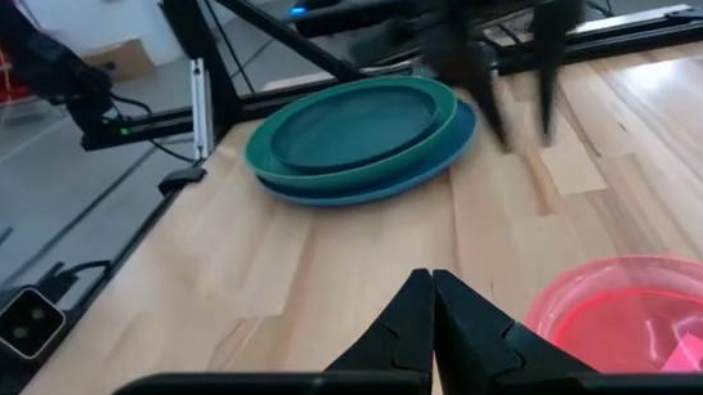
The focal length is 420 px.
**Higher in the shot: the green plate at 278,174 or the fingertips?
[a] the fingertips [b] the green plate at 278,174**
[b]

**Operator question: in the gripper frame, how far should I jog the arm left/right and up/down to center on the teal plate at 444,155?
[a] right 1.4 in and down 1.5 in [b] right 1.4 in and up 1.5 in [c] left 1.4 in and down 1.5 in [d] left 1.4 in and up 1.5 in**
[a]

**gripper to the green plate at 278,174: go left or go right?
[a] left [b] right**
[a]

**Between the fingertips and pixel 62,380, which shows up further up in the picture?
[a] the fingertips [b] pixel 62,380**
[a]

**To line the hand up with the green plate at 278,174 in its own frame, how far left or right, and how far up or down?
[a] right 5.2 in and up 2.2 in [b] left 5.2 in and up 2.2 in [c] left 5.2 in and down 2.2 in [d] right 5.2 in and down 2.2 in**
[c]

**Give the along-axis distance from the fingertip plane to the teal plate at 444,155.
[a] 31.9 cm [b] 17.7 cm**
[a]

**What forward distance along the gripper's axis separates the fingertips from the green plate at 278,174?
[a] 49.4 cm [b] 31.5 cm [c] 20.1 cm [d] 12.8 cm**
[b]

